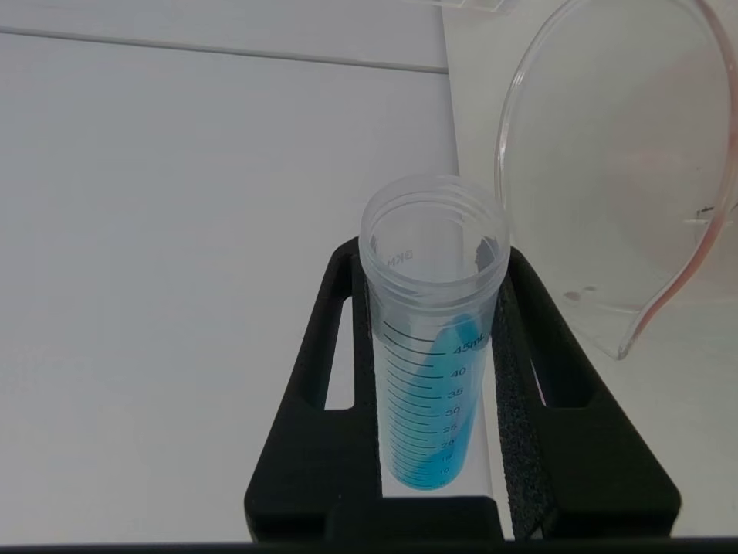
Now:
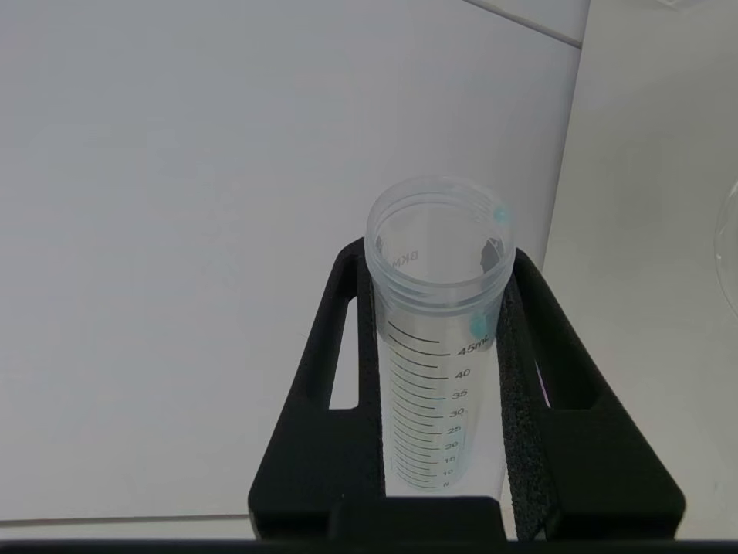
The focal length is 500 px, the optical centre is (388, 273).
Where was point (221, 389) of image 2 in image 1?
[158, 499]
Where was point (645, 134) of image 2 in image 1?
[524, 134]
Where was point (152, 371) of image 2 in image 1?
[79, 498]
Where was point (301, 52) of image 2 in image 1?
[170, 150]
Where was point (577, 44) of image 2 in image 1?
[444, 71]
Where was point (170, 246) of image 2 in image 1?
[75, 365]
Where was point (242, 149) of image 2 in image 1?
[130, 253]
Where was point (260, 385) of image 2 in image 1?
[199, 485]
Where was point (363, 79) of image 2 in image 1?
[237, 158]
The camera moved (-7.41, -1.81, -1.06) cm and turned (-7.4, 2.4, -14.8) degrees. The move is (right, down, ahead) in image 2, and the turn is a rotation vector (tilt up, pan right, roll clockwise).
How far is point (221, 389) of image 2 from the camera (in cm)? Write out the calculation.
Match in image 1: (158, 499)
Lens distortion: small
Corrected for the turn = (158, 499) rotated by (7.4, -2.4, 14.8) degrees = (101, 364)
Shift in x = 101 − 221 = -120 px
Pixels from centre = 101 − 388 = -287 px
Depth = (focal length × move right − pixels from centre × move ahead) / shift = (500 × (-7.41) − (-287) × (-1.06)) / (-120) = (-3705 − 304.22) / (-120) = -4009.22 / (-120) = 33.4 cm
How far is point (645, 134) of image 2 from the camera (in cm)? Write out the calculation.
Match in image 1: (524, 134)
Lens distortion: small
Corrected for the turn = (524, 134) rotated by (7.4, -2.4, 14.8) degrees = (547, 103)
Shift in x = 547 − 645 = -98 px
Pixels from centre = 547 − 388 = 159 px
Depth = (focal length × move right − pixels from centre × move ahead) / shift = (500 × (-7.41) − 159 × (-1.06)) / (-98) = (-3705 − (-168.54)) / (-98) = -3536.46 / (-98) = 36.1 cm
